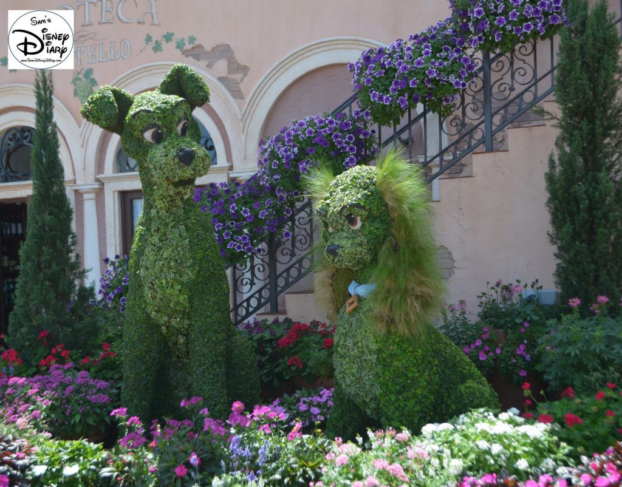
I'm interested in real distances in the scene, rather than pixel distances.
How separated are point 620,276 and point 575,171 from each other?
0.81 m

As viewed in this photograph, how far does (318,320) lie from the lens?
5.14 meters

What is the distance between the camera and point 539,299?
4.65m

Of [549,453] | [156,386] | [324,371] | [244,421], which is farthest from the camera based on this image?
[324,371]

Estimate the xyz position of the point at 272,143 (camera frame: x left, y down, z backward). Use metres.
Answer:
(0.35, -0.92, -5.20)

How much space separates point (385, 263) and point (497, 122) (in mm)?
3740

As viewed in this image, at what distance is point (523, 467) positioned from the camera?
2.12 m

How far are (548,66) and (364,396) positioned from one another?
4625mm

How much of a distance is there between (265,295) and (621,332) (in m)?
4.13

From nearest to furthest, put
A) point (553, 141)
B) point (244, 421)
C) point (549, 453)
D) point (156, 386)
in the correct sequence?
point (549, 453)
point (244, 421)
point (156, 386)
point (553, 141)

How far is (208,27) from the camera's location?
277 inches

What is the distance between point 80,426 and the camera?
132 inches

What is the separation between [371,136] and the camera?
510 cm

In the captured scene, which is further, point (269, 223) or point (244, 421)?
point (269, 223)

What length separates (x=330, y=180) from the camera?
3104 millimetres

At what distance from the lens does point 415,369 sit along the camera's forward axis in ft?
8.66

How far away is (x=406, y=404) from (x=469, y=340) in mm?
1608

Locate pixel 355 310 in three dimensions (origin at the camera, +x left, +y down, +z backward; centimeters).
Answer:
(-22, 34, -282)

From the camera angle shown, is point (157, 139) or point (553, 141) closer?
point (157, 139)

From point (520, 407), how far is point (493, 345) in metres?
0.45

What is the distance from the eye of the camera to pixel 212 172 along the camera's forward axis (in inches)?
275

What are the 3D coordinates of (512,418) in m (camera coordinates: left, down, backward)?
(-0.91, 0.79, -2.54)

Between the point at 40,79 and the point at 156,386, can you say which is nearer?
the point at 156,386
